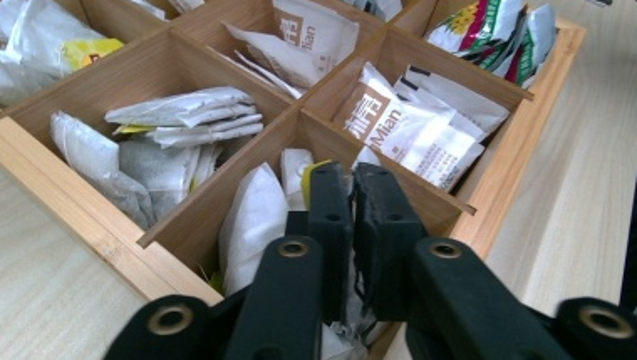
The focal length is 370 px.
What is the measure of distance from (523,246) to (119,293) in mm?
205

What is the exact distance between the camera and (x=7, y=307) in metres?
0.154

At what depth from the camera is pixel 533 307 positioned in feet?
0.594

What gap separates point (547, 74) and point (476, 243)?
100 millimetres

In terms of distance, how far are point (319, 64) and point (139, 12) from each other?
83 mm

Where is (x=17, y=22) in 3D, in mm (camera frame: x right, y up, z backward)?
(-120, 63, -143)

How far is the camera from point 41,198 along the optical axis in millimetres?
104

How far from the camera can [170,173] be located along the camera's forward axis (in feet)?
0.429

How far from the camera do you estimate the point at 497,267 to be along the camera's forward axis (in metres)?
0.191

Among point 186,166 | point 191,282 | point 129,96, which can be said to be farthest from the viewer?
point 129,96

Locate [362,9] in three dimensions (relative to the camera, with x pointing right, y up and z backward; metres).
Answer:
(0.021, 0.083, -0.175)

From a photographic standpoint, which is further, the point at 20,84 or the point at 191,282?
the point at 20,84

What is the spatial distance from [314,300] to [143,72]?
135 millimetres

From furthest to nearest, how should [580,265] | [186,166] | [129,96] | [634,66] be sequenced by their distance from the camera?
[634,66], [580,265], [129,96], [186,166]

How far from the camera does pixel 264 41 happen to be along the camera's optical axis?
0.167 meters

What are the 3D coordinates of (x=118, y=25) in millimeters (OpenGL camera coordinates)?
(-96, 74, -172)

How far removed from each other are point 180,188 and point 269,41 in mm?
80

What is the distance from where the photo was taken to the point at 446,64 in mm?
163

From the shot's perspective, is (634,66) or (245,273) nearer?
(245,273)

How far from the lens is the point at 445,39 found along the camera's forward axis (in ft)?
0.640

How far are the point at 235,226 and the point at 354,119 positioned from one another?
0.250 feet

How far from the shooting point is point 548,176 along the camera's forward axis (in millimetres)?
229

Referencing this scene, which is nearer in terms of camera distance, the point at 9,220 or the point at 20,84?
the point at 20,84
